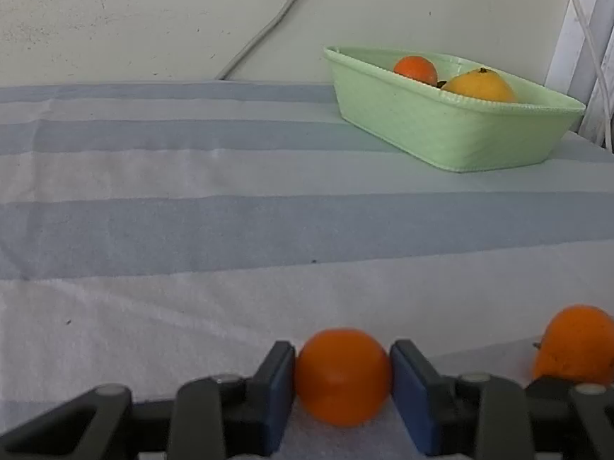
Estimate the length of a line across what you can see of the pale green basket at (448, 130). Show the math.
True size ≈ 18.0 cm
Opposite edges: (336, 93), (561, 137)
Size in the image = √((561 - 336)² + (137 - 93)²) = 229 px
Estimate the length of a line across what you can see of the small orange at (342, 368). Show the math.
True size ≈ 2.7 cm
Opposite edges: (342, 328), (342, 425)
Size in the image = 425 - 328 = 97 px
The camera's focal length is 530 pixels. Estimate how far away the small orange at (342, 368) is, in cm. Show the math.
Distance from the camera = focal length × true size / size in the image = 530 × 2.7 / 97 = 14.8 cm
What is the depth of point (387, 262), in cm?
23.6
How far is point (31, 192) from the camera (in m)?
0.228
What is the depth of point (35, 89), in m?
0.379
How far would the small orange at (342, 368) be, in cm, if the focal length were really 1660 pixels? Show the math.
Distance from the camera = focal length × true size / size in the image = 1660 × 2.7 / 97 = 46.2 cm
